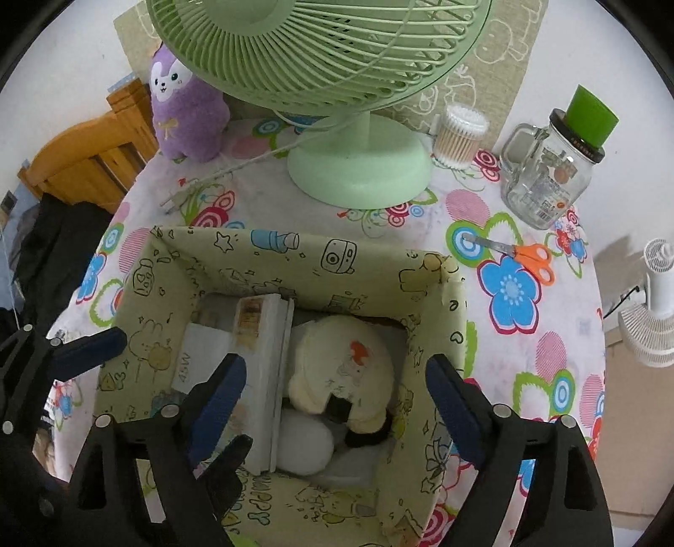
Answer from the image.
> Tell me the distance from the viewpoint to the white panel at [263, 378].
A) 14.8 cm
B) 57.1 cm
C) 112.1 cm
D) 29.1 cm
A)
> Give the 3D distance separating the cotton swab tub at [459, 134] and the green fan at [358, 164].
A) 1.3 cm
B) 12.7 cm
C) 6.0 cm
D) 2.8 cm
B)
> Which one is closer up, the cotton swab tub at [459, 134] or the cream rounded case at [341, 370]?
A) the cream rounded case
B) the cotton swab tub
A)
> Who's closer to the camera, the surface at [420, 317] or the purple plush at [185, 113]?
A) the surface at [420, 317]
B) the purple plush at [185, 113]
A)
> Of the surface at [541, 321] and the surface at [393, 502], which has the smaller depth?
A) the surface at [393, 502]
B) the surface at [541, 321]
A)
